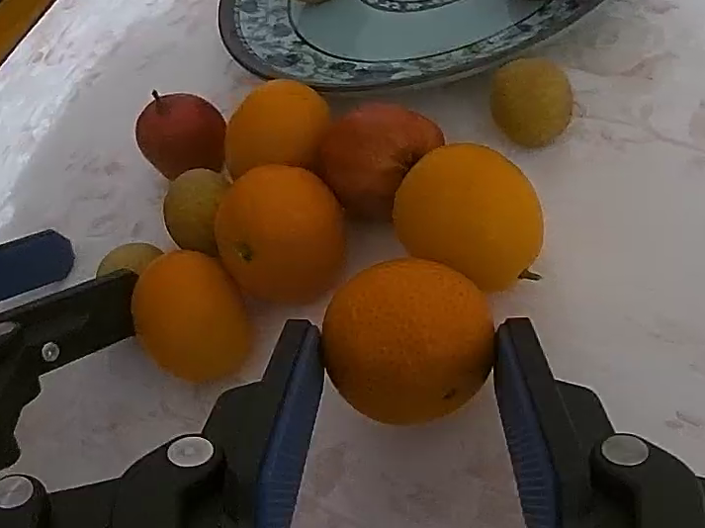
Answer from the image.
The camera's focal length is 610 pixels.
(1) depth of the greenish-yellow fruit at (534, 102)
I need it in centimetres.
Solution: around 16.0cm
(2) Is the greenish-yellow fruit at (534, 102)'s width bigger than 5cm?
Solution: no
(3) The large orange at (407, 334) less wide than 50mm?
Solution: yes
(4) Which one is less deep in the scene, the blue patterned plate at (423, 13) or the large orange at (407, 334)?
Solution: the large orange
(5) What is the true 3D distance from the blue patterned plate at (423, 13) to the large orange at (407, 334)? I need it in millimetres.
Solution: around 139mm
